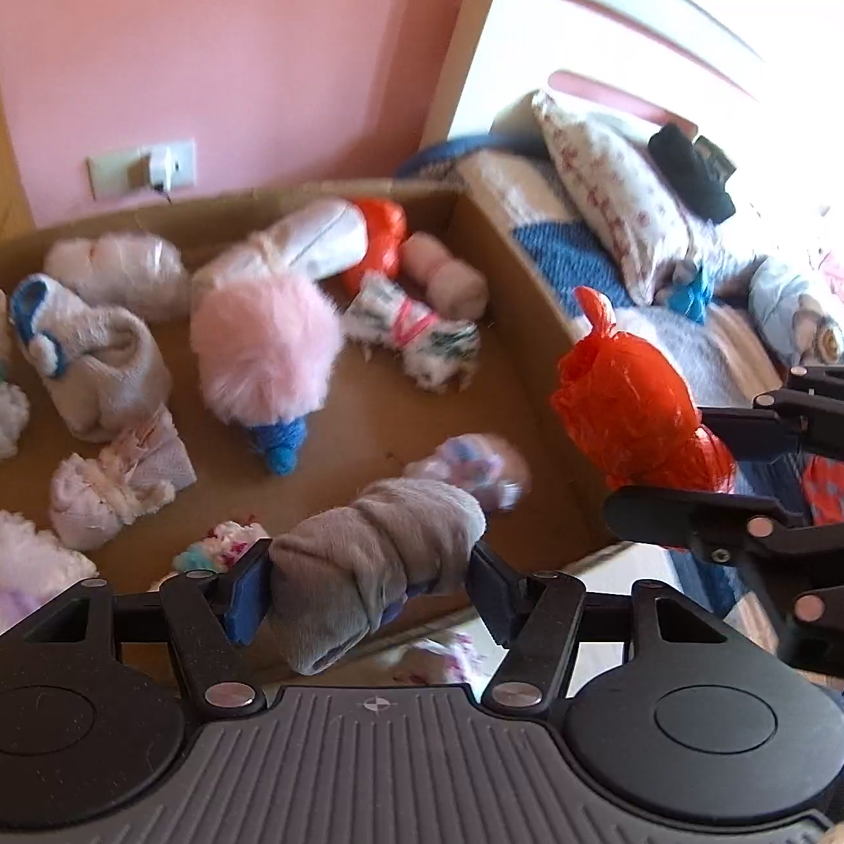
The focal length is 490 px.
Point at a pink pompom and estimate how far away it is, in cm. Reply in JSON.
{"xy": [267, 341], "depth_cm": 17.2}
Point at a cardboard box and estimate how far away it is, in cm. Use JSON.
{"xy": [378, 423], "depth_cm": 22.6}
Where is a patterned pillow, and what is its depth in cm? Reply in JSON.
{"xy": [617, 191], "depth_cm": 54.0}
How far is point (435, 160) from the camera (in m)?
0.628
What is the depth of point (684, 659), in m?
0.061
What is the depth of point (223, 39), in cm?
45.2
